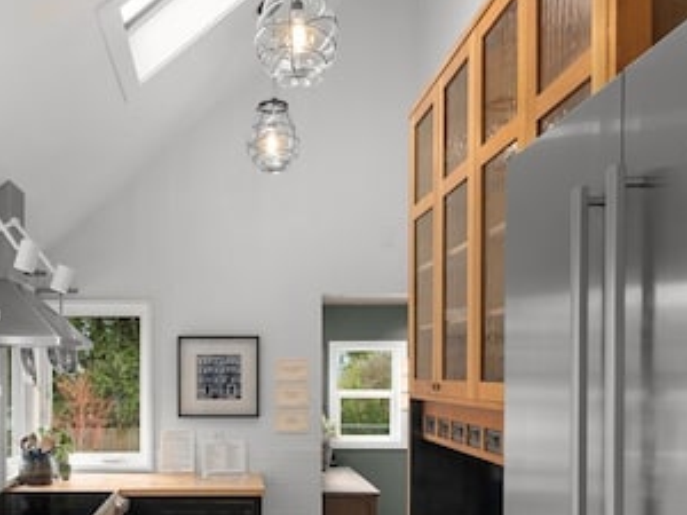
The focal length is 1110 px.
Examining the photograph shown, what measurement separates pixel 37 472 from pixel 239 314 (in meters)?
1.48

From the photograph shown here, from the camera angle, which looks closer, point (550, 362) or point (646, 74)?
point (646, 74)

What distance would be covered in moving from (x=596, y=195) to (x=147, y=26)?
389 cm

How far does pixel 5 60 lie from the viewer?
134 inches

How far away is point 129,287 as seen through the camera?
6423 millimetres

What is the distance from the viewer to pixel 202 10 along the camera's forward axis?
5075mm

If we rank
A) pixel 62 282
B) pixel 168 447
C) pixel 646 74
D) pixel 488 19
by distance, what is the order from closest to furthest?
pixel 646 74 < pixel 488 19 < pixel 62 282 < pixel 168 447

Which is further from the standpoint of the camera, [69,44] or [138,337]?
[138,337]

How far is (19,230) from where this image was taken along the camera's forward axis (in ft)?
14.5

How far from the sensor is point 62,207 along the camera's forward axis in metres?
5.79

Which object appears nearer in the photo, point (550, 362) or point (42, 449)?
point (550, 362)

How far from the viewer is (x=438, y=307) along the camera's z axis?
11.4 feet

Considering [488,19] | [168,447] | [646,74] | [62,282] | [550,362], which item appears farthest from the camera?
[168,447]

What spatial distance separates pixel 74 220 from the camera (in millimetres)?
6292

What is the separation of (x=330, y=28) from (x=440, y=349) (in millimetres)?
1088

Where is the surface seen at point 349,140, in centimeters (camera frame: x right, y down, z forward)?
(3, -69, 653)

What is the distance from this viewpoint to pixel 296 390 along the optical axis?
642 centimetres

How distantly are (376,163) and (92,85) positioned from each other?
248 centimetres

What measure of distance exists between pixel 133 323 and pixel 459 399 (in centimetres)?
374

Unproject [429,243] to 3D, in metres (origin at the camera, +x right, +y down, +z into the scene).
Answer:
(0.28, -0.05, 3.77)

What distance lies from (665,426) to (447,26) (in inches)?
179

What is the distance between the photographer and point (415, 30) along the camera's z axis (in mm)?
6497

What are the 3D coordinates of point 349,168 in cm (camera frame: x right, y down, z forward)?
(3, -53, 653)
